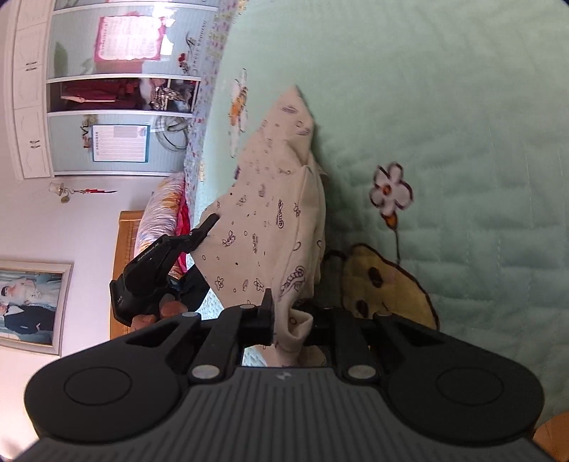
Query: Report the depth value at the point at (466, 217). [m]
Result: 0.097 metres
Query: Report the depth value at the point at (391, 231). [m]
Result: 0.141 metres
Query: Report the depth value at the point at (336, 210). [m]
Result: 0.189 metres
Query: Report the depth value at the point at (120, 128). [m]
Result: 2.023 metres
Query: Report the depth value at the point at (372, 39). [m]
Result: 0.140 metres
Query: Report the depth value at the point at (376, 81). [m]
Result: 0.144 metres
